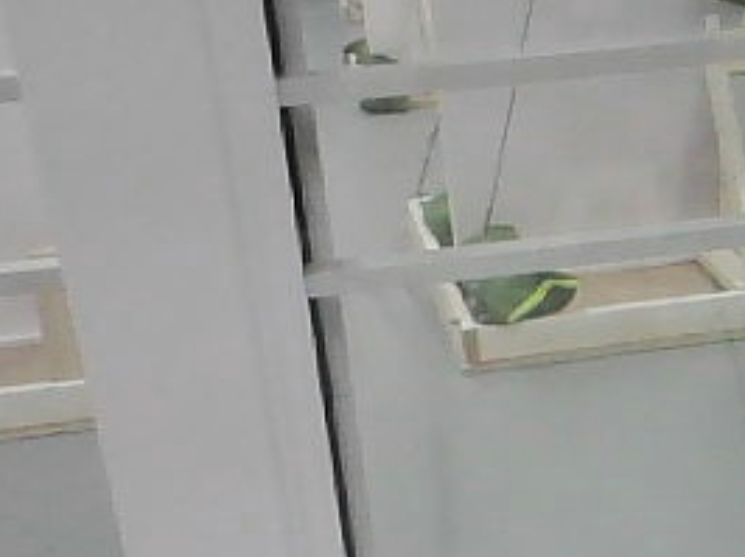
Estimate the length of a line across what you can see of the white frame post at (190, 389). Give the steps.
Physical size: about 7.5 cm
Edge pixels: (93, 411), (315, 362)
Apparent size = sqrt((315 - 93)^2 + (411 - 362)^2) = 227 px
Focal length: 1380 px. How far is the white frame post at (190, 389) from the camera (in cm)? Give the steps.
Depth = focal length * physical size / apparent size = 1380 * 7.5 / 227 = 45.6 cm
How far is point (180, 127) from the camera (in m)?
0.431
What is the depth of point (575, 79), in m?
0.461
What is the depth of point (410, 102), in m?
0.454
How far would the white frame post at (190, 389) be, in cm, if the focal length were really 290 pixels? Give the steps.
Depth = focal length * physical size / apparent size = 290 * 7.5 / 227 = 9.6 cm
